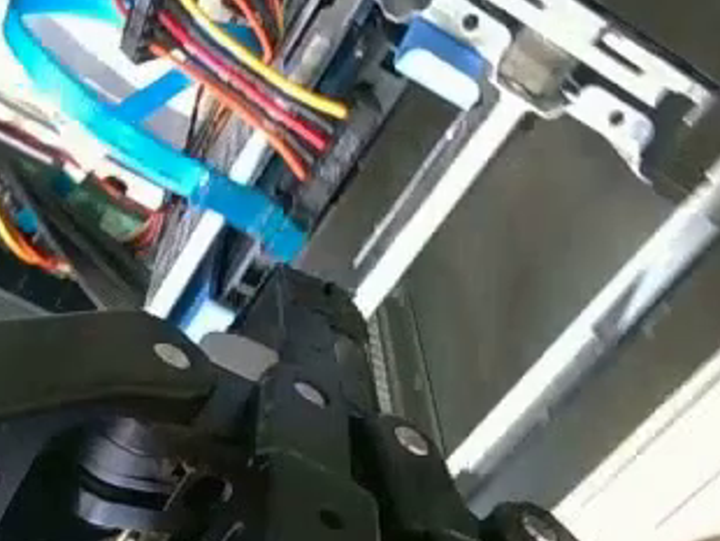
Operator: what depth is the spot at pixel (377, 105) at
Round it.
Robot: 19 cm
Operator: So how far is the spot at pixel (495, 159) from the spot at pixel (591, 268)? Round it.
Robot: 12 cm
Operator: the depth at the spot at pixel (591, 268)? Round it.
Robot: 24 cm
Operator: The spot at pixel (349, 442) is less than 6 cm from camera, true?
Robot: no
